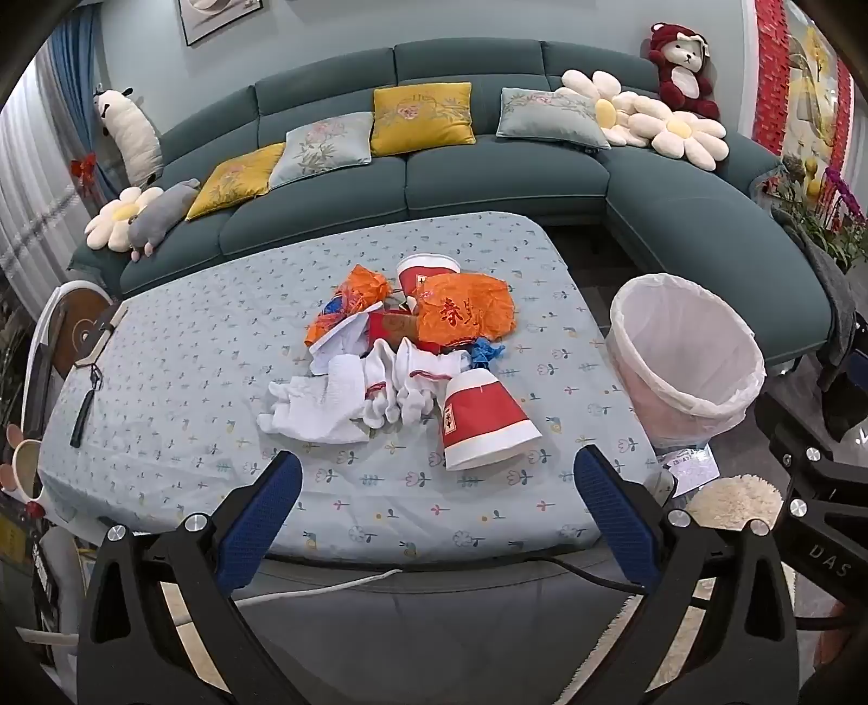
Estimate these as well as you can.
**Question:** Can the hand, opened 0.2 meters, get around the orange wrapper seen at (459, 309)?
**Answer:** yes

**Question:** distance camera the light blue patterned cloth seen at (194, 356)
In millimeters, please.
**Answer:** 463 millimeters

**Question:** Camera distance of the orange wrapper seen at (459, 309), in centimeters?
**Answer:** 38.3 centimeters

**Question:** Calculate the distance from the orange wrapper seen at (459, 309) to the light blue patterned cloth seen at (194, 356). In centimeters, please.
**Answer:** 44.9 centimeters

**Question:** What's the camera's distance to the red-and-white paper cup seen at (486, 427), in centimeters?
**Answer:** 29.3 centimeters

